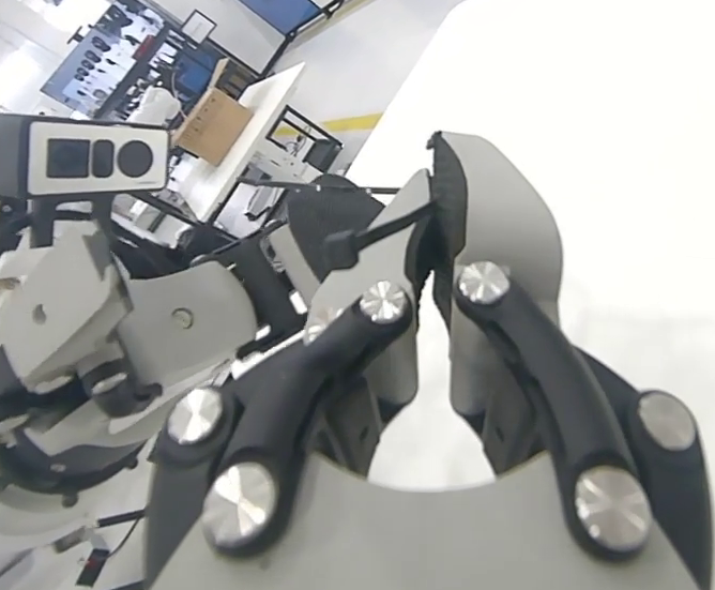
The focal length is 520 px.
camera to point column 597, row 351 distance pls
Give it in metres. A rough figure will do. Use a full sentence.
Relative to the camera, point column 597, row 351 sits at a depth of 0.25 meters.
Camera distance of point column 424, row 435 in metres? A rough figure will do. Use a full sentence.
Relative to the camera, point column 424, row 435 sits at a depth of 0.34 meters.
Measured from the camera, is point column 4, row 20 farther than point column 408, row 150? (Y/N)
Y.
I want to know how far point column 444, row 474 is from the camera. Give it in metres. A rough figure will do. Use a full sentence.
Judging by eye, point column 444, row 474 is 0.31 meters from the camera.
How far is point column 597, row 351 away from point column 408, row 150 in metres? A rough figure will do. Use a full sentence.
The distance from point column 597, row 351 to point column 408, row 150 is 0.35 meters.
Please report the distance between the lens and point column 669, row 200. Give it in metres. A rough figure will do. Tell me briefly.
The camera depth at point column 669, row 200 is 0.24 meters.
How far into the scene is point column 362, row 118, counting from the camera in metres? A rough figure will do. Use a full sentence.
From the viewpoint of this photo, point column 362, row 118 is 2.50 meters away.
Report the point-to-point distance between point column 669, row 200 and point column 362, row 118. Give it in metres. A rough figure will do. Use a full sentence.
The distance of point column 669, row 200 from point column 362, row 118 is about 2.44 meters.
